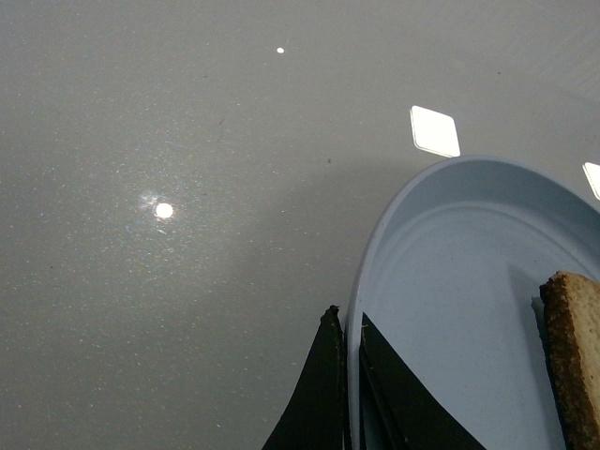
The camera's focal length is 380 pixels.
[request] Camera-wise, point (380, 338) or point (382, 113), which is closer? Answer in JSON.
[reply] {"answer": "point (380, 338)"}
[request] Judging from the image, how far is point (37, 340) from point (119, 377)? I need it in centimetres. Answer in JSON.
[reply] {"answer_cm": 2.6}
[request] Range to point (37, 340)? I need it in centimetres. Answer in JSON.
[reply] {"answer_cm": 10.9}
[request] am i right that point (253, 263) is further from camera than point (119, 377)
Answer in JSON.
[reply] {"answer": true}
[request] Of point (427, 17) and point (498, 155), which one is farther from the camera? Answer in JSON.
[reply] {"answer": "point (427, 17)"}
